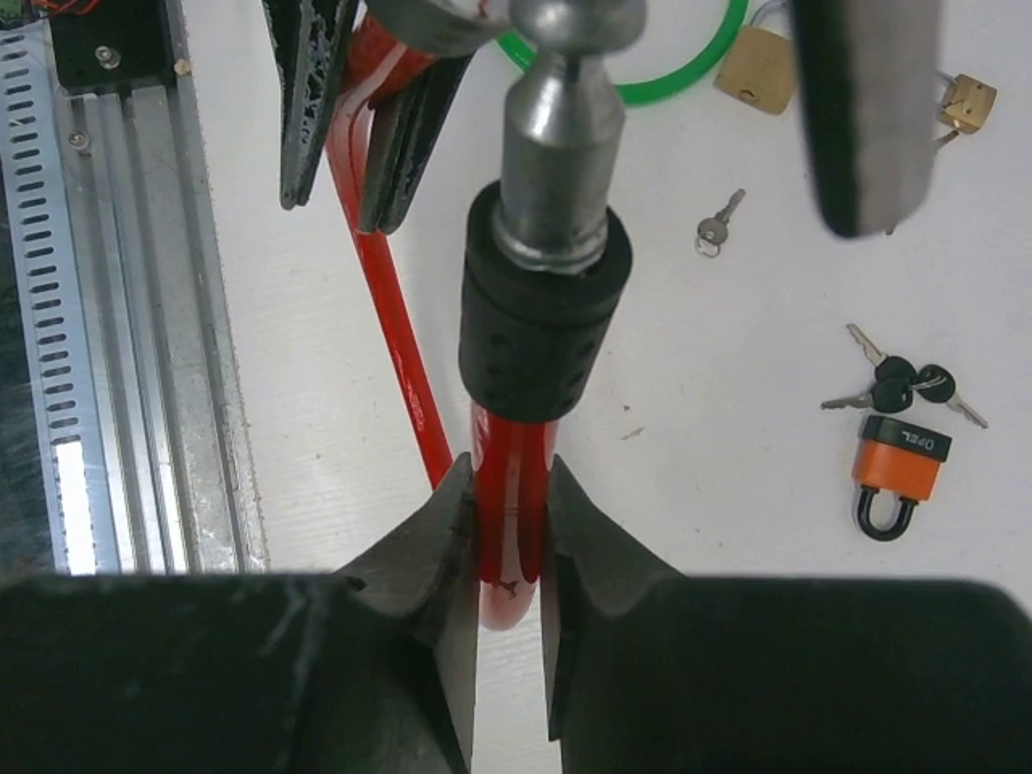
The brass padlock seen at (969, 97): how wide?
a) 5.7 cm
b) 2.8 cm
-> b) 2.8 cm
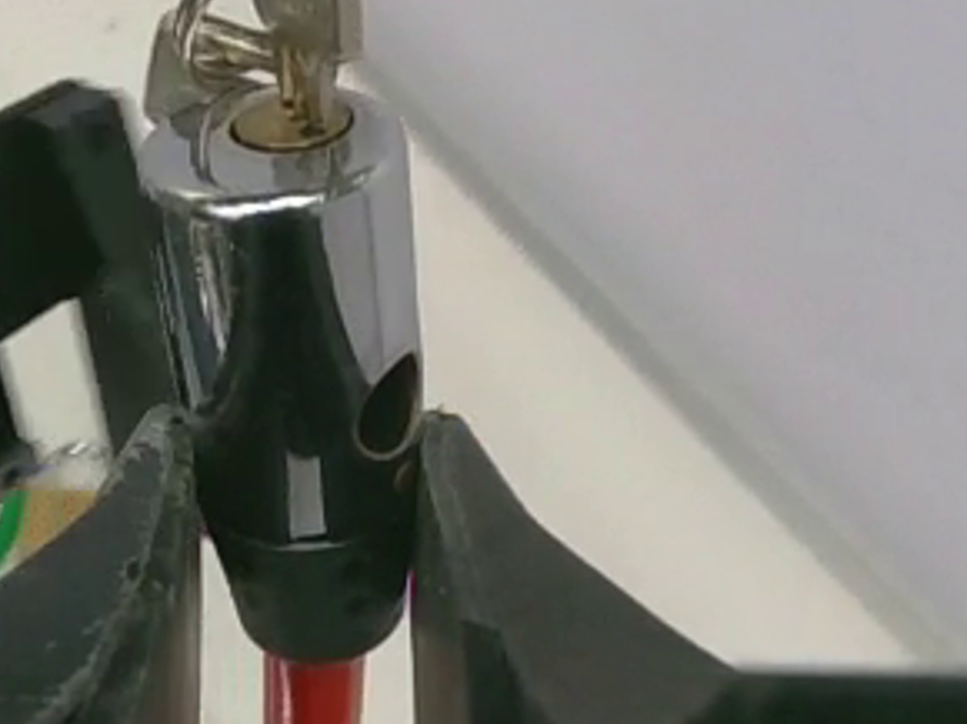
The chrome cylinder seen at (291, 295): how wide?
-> 2.3 cm
